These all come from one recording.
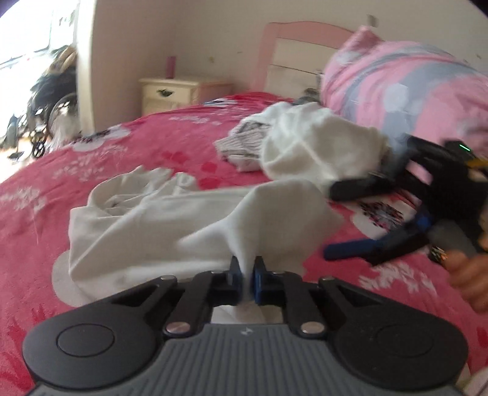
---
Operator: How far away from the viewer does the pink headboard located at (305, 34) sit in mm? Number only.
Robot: 1041
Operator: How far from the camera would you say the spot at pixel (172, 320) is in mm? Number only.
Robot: 64
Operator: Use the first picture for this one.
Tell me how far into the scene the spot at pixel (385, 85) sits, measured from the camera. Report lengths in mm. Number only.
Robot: 544
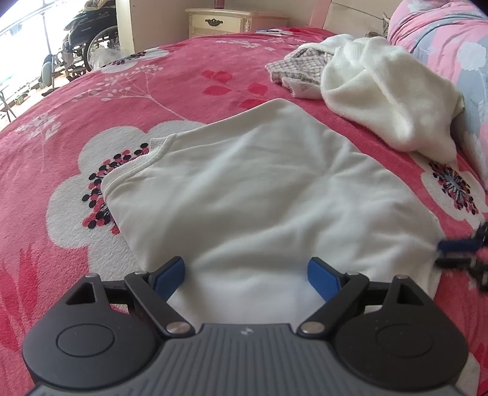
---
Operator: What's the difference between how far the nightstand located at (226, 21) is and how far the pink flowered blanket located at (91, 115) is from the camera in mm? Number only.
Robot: 696
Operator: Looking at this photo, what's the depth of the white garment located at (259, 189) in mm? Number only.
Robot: 193
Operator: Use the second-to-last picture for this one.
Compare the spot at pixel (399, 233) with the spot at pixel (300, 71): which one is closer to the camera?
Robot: spot at pixel (399, 233)
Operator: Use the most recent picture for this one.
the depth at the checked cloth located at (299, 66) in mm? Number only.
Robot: 415
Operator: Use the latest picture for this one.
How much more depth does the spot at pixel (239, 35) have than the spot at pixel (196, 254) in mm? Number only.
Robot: 511
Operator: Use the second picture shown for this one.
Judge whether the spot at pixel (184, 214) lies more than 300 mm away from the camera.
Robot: No
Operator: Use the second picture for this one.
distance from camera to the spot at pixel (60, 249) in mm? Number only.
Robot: 168
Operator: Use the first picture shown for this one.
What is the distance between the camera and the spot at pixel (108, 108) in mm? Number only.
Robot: 1352
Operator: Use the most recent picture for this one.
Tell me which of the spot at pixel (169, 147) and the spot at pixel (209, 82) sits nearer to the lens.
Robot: spot at pixel (169, 147)
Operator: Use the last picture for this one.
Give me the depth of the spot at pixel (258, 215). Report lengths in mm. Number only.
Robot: 177
